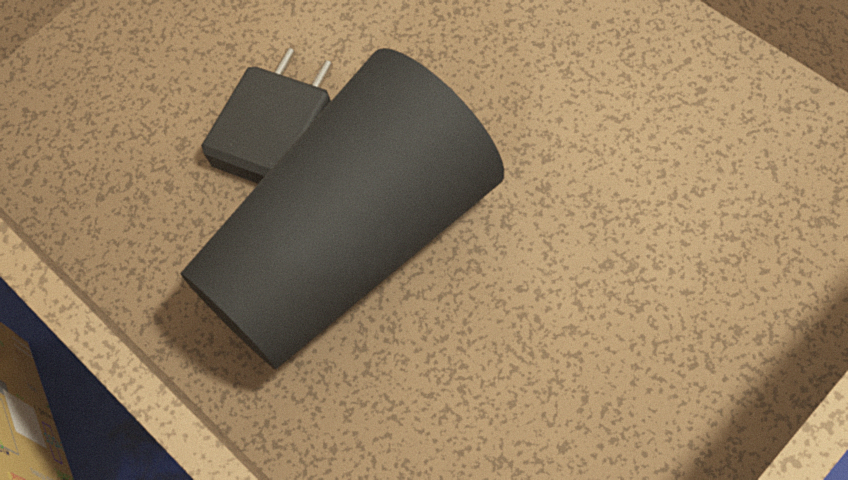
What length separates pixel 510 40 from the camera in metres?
0.476

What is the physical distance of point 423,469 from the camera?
39.9cm

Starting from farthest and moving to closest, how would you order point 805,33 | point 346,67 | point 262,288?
point 346,67
point 805,33
point 262,288

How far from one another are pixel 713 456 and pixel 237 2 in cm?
29.5

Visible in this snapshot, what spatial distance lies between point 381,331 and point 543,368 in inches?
2.59

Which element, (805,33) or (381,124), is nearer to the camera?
(381,124)

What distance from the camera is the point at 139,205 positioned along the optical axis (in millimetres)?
462

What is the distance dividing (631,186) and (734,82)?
0.067 m

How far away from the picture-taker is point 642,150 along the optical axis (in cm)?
44.5

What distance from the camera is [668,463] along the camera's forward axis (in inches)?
15.32

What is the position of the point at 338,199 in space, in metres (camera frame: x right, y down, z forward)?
(-0.030, -0.014, 0.378)

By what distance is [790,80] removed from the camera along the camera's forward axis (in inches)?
17.74

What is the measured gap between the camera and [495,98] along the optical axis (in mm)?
464

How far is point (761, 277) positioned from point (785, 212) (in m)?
0.031

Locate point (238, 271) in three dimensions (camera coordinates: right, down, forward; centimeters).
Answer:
(-6.5, 1.1, 37.3)

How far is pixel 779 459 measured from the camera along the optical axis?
10.67 inches

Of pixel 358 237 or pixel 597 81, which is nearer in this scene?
pixel 358 237
